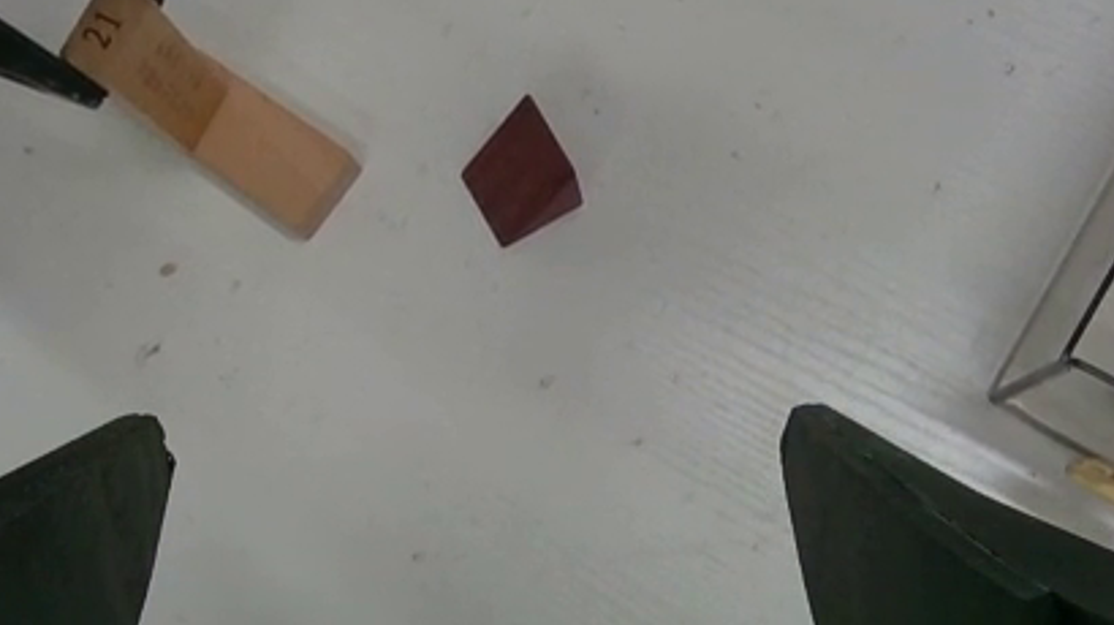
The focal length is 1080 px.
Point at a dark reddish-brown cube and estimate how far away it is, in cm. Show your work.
Pixel: (520, 177)
Edge pixels: (495, 133), (546, 223)
Size in pixels = √((546 − 495)² + (223 − 133)²) = 103 px
True size ≈ 3.2 cm
Depth = focal length × true size / size in pixels = 1080 × 3.2 / 103 = 33.6 cm
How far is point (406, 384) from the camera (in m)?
0.33
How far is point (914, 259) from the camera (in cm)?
31.4
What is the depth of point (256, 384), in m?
0.34
